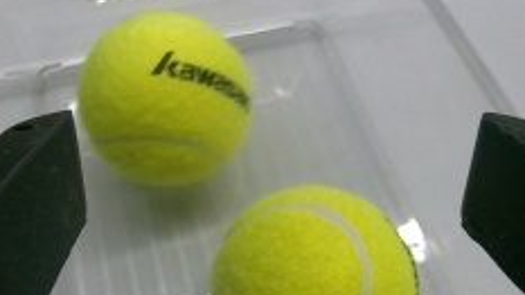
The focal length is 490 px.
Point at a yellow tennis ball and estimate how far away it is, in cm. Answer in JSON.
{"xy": [165, 79], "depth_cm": 16.2}
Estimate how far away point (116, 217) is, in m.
0.198
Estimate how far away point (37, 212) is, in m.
0.083
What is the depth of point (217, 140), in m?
0.175
